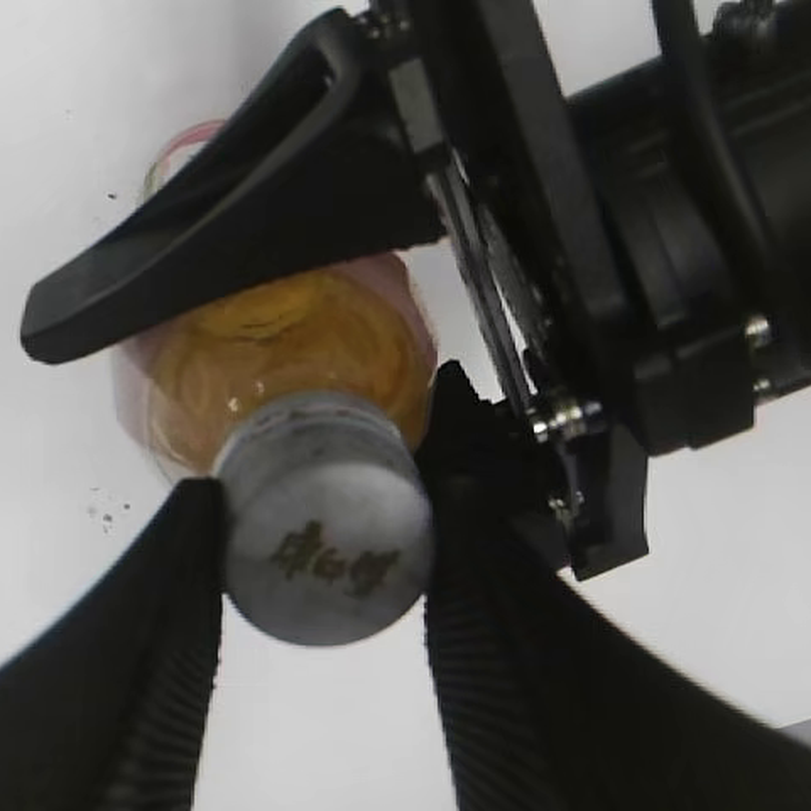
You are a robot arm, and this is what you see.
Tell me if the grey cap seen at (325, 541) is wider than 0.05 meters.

no

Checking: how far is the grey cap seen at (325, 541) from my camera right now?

10.8 centimeters

